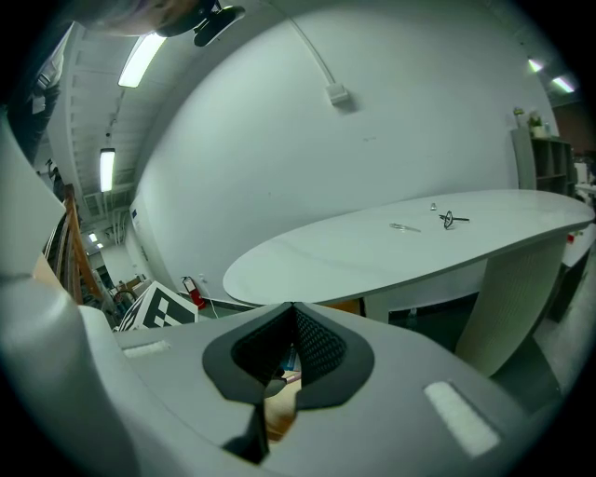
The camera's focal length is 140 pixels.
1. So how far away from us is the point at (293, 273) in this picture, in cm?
Approximately 26.3 centimetres
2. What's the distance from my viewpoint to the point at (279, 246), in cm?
Approximately 48.1 centimetres
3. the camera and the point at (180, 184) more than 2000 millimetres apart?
No
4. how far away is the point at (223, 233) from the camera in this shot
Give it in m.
Approximately 1.035 metres
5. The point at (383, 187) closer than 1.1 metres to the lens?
Yes
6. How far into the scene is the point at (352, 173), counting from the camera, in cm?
Approximately 60.9 centimetres
